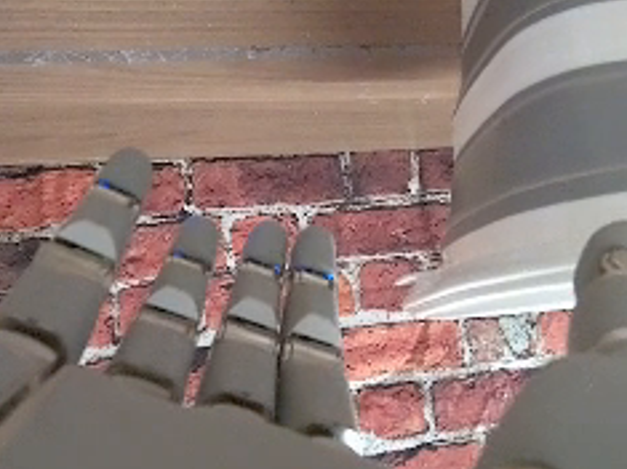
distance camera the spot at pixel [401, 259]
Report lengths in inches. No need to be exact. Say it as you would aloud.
twenty-nine inches

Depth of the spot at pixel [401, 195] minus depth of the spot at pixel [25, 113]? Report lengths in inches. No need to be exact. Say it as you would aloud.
nine inches

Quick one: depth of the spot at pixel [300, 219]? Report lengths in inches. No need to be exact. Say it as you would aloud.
twenty-nine inches

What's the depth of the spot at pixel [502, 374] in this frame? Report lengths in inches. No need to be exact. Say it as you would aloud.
twenty-nine inches

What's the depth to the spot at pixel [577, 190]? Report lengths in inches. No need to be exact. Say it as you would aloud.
nine inches

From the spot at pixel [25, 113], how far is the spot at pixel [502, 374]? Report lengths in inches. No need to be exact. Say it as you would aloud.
twenty-three inches

